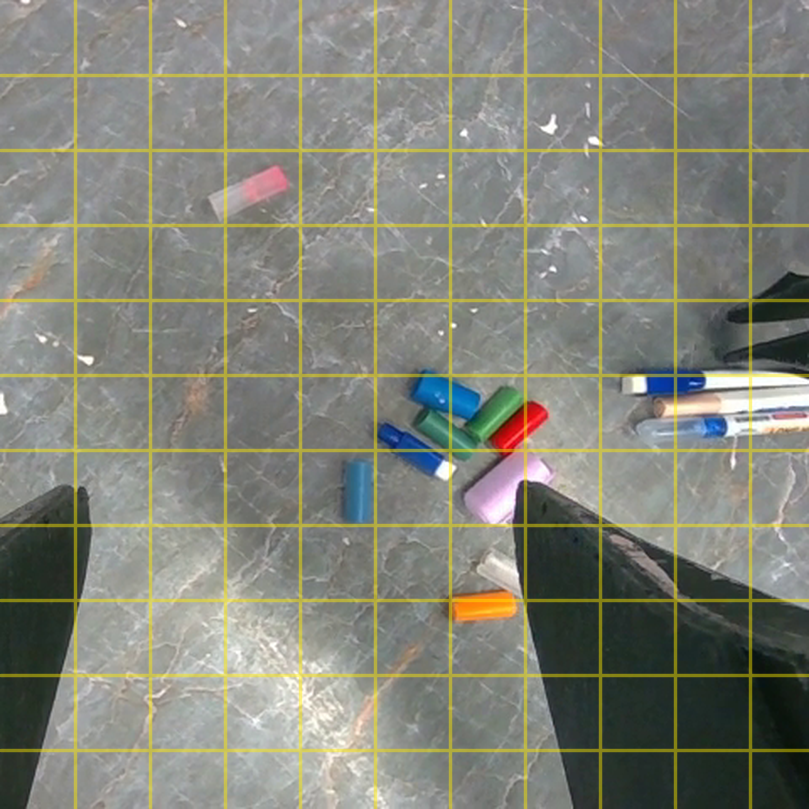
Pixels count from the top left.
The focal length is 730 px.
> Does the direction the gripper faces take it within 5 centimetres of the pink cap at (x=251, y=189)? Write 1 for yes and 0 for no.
0
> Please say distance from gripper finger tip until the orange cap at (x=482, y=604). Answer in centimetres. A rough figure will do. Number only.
24
